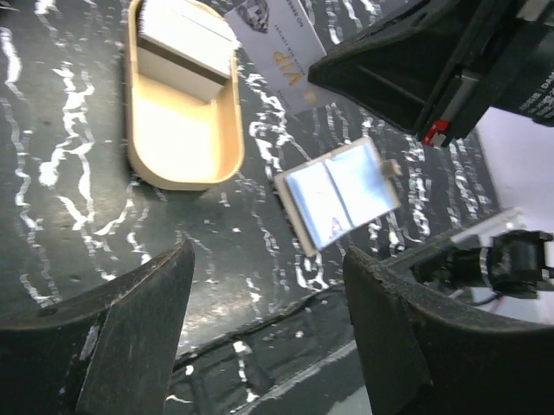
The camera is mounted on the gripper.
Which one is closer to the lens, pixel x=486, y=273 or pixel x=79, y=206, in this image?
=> pixel x=79, y=206
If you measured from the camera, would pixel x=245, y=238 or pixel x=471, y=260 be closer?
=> pixel x=245, y=238
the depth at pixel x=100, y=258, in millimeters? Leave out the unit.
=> 290
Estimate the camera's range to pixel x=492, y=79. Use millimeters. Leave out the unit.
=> 158
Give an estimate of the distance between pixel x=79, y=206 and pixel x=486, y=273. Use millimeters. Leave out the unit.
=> 522
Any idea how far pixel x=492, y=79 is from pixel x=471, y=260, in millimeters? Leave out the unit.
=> 424
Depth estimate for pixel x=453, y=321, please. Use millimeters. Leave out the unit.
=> 69
